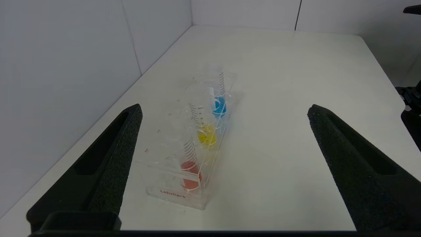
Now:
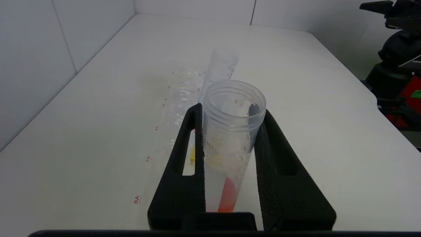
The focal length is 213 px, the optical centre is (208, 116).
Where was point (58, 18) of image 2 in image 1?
[131, 38]
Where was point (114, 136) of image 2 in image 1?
[158, 120]
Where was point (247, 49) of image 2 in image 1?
[282, 55]
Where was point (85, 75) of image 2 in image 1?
[146, 77]
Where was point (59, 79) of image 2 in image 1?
[129, 79]
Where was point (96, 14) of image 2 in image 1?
[159, 30]
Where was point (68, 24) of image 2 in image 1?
[137, 41]
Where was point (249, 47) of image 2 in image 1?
[285, 53]
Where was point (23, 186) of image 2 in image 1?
hidden
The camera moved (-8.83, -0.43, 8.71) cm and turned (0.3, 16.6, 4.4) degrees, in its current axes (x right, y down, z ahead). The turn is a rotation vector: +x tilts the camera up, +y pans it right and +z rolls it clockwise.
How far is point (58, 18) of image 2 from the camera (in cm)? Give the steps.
In image 1: (131, 38)
Lens distortion: small
With the camera's turn undone = (131, 38) rotated by (-0.3, -16.6, -4.4) degrees = (44, 36)
Disparity in y = 36 - 18 = 18 px
Pixels from centre = 36 - 116 = -80 px
Depth = (focal length · move down - pixels from centre · move ahead) / disparity = (213 · (-0.43) - (-80) · 8.71) / 18 = (-91.59 - (-696.8)) / 18 = 605.21 / 18 = 33.6 cm
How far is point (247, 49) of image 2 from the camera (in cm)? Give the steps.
In image 1: (282, 55)
Lens distortion: small
With the camera's turn undone = (282, 55) rotated by (-0.3, -16.6, -4.4) degrees = (213, 56)
Disparity in x = 213 - 247 = -34 px
Pixels from centre = 213 - 208 = 5 px
Depth = (focal length · move right - pixels from centre · move ahead) / disparity = (213 · (-8.83) - 5 · 8.71) / (-34) = (-1880.79 - 43.55) / (-34) = -1924.34 / (-34) = 56.6 cm
